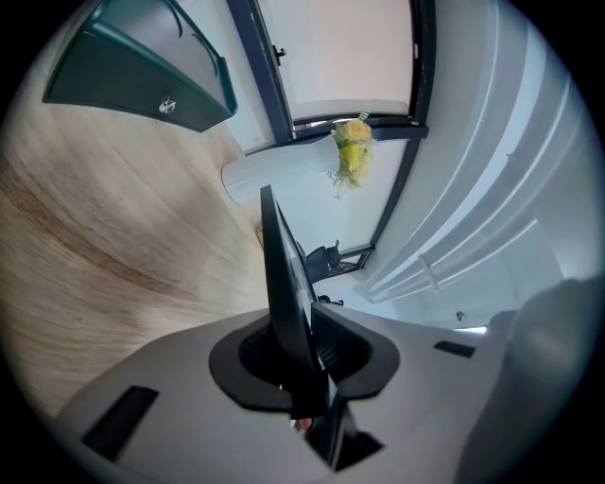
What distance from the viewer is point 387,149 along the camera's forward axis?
793mm

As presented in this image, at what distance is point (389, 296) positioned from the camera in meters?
2.236

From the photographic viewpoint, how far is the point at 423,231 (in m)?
1.151

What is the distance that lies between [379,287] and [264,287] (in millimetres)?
2948

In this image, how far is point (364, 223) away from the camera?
150.7cm

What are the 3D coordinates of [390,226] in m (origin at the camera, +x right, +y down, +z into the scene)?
(1.028, -0.143, 1.474)

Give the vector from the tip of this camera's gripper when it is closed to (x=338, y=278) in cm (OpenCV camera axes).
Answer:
(76.6, 75.9, 270.1)

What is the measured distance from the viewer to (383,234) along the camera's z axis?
167.1 cm

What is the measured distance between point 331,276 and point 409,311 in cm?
215.9

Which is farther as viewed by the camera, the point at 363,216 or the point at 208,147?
the point at 363,216

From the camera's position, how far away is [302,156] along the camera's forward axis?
0.254m

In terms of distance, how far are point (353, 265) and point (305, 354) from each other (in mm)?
2831

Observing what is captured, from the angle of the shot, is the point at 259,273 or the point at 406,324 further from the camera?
the point at 259,273

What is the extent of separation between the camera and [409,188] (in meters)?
1.001

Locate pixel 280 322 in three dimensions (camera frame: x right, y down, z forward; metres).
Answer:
(-0.013, 0.054, 0.083)

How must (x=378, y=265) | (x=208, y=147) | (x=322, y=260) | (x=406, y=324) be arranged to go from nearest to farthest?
(x=406, y=324) → (x=208, y=147) → (x=322, y=260) → (x=378, y=265)

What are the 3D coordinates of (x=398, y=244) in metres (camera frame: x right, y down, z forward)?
(1.132, 0.064, 1.471)

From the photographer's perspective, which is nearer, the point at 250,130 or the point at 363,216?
the point at 250,130

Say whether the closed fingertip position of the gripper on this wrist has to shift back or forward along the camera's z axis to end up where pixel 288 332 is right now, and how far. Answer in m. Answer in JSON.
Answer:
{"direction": "back", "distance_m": 0.031}

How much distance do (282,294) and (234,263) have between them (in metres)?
0.174

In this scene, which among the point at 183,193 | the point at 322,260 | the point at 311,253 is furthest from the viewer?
the point at 322,260

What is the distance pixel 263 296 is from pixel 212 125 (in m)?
0.358

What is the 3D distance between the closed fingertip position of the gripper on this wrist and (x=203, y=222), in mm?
177

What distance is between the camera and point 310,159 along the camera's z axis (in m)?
0.256

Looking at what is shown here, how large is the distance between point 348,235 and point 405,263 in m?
0.849

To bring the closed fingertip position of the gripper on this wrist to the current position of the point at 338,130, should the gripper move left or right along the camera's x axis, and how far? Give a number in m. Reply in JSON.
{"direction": "right", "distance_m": 0.069}

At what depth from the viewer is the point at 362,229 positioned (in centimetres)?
160.7
